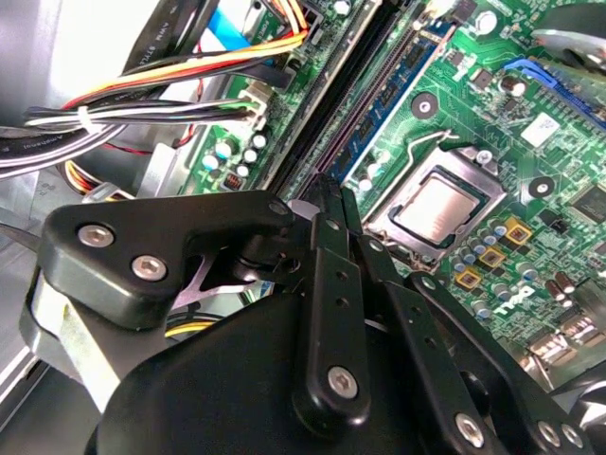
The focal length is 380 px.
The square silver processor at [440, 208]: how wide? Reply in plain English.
Approximately 0.032 m.

